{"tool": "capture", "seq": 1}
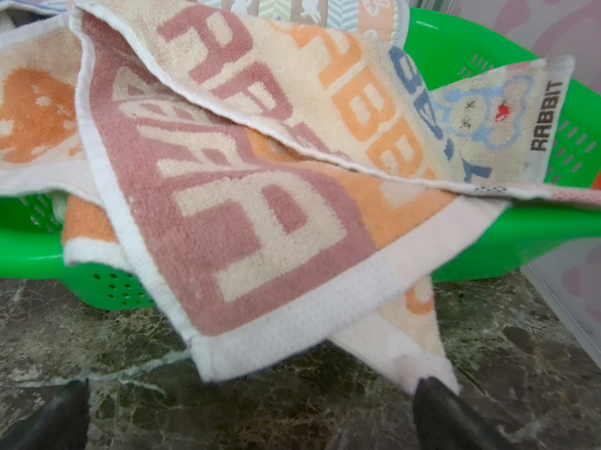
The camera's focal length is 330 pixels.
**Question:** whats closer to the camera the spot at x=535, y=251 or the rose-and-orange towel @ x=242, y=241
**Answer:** Looks like the rose-and-orange towel @ x=242, y=241.

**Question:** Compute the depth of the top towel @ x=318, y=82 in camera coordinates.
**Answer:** It's about 199 mm away.

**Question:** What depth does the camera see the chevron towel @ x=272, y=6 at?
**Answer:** Approximately 286 mm.

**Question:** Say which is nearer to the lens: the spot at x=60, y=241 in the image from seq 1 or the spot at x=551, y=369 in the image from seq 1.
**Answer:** the spot at x=60, y=241 in the image from seq 1

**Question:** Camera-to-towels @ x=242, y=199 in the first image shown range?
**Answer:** I'd say 99 mm.

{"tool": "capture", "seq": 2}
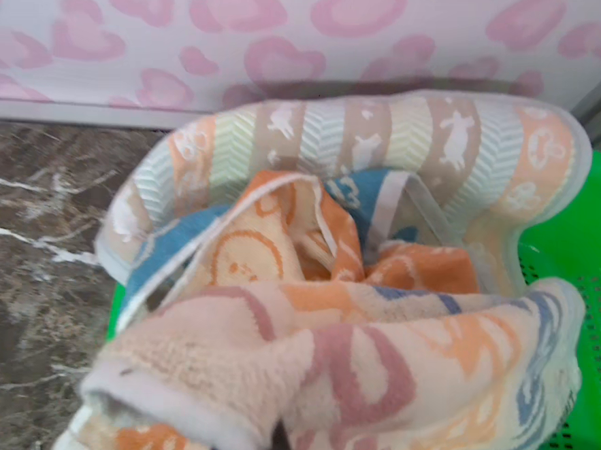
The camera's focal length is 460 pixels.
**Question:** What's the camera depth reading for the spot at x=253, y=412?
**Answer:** Estimated at 87 mm.

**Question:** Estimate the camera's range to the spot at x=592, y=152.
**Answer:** Its depth is about 351 mm.

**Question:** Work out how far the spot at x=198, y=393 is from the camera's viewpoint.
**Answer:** About 86 mm from the camera.

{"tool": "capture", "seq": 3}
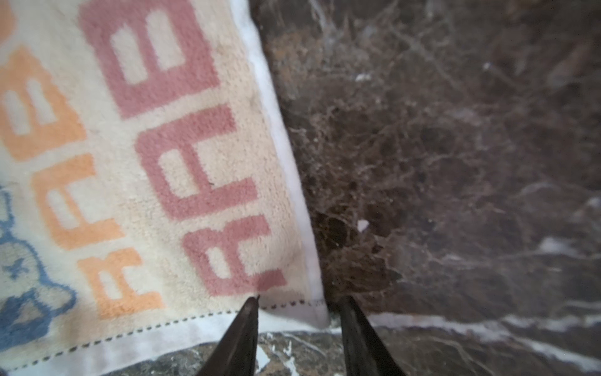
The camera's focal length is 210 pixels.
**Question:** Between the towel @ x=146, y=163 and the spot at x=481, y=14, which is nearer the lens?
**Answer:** The spot at x=481, y=14.

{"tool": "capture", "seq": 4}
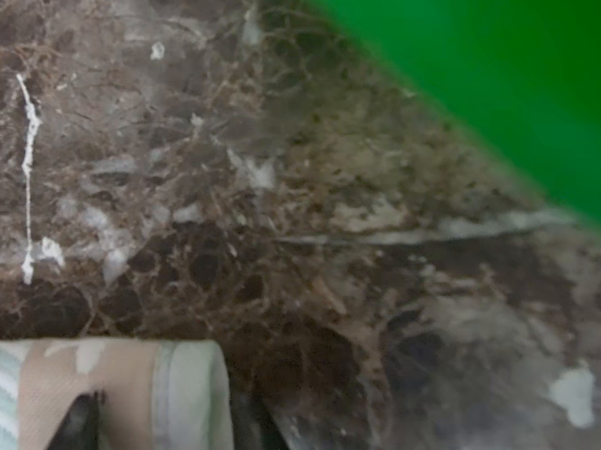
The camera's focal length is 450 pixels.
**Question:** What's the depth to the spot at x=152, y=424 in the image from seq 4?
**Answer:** The spot at x=152, y=424 in the image from seq 4 sits about 91 mm away.

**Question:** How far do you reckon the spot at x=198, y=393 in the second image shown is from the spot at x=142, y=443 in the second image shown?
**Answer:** roughly 201 mm

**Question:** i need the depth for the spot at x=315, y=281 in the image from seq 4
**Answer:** That's 114 mm.

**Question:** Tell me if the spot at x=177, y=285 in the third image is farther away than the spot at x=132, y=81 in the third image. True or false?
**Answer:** true

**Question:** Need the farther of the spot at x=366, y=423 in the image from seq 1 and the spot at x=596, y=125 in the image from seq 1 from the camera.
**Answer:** The spot at x=596, y=125 in the image from seq 1.

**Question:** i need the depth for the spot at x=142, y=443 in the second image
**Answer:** The spot at x=142, y=443 in the second image sits about 256 mm away.

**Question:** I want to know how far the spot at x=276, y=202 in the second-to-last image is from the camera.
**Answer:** 85 mm.

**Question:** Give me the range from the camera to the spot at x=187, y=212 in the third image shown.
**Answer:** Close to 89 mm.

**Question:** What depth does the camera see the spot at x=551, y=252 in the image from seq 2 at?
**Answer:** That's 410 mm.

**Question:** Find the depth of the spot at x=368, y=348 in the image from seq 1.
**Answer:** I'd say 115 mm.

